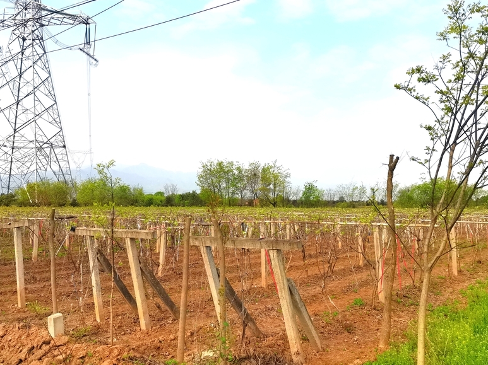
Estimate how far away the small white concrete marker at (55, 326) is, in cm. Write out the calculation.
Edge pixels: (54, 313), (56, 337)
True size across the view ≈ 34.8 cm
Size in pixels = sqrt((56 - 54)^2 + (337 - 313)^2) = 24 px
Focal length ≈ 360 px
Depth = focal length * true size / size in pixels = 360 * 34.8 / 24 = 522.0 cm
